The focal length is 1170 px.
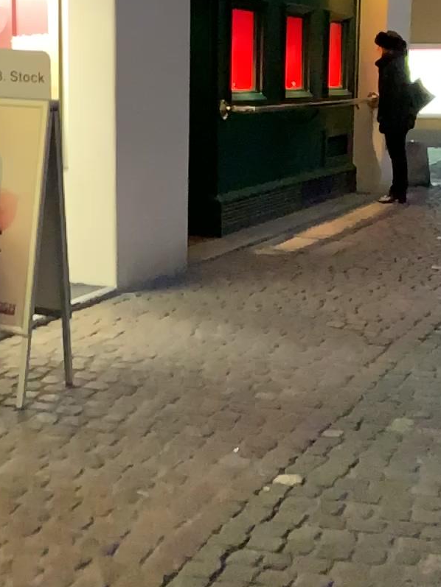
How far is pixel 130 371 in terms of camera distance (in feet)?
16.1

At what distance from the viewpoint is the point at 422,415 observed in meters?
4.36

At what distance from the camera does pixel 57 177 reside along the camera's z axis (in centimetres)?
452

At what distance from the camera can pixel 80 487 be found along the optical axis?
144 inches

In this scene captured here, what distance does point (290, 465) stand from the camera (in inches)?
153
